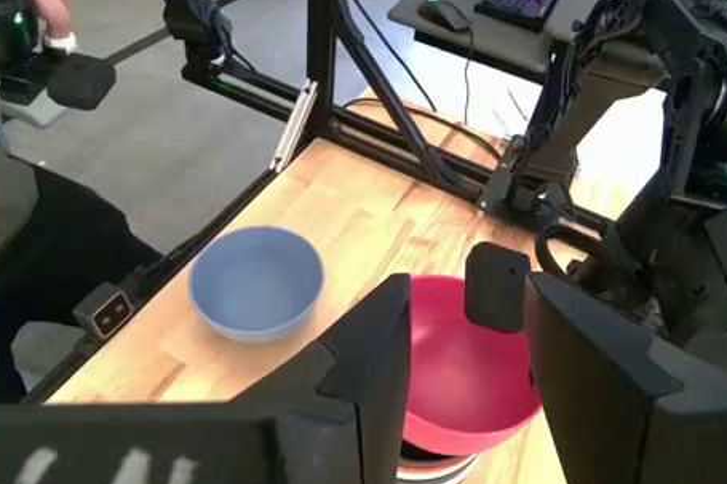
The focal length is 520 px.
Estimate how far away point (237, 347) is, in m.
0.612
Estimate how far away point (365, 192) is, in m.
0.822
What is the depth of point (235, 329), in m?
0.580
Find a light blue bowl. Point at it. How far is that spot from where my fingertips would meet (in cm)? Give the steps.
Where the fingertips would meet: at (475, 293), depth ≈ 10.9 cm
Light blue bowl: at (258, 270), depth ≈ 66.3 cm
Forward = object depth − fingertip depth = 66.3 − 10.9 = 55.4 cm
Right of the fingertips ≈ -22.4 cm
Down from the fingertips ≈ 6.5 cm
Straight-line distance = √(forward² + right² + down²) = √(55.4² + (-22.4)² + 6.5²) = 60.1 cm
